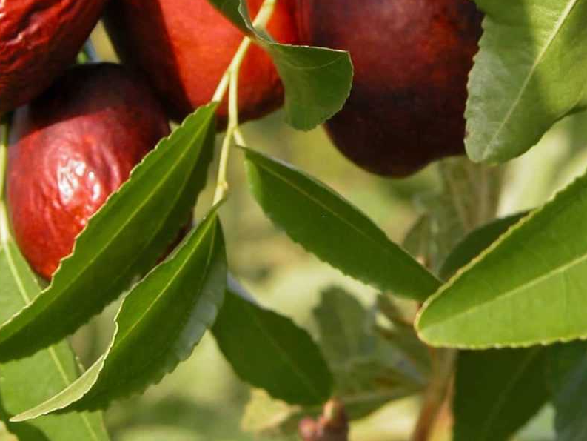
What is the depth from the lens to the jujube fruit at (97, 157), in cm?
34.1
